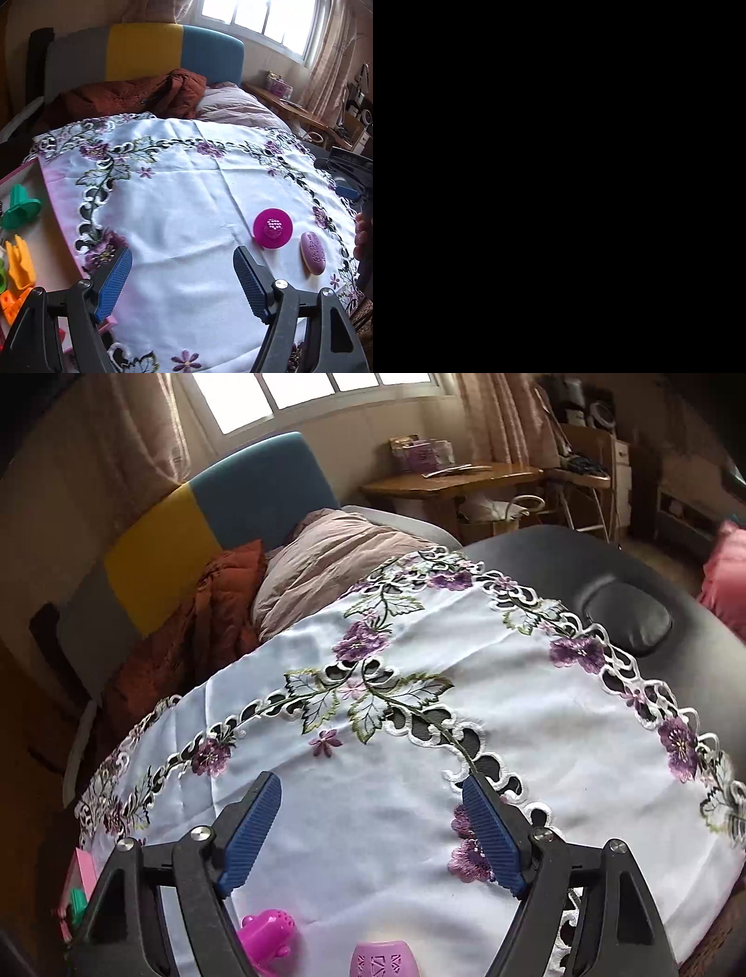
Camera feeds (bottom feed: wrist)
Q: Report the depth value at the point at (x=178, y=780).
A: 0.267 m
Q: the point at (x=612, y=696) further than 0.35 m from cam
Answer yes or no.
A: no
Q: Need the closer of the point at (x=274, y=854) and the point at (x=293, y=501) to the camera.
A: the point at (x=274, y=854)
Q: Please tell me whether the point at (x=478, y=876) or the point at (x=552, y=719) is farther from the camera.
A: the point at (x=552, y=719)
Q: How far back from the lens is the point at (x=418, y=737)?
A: 0.223 m
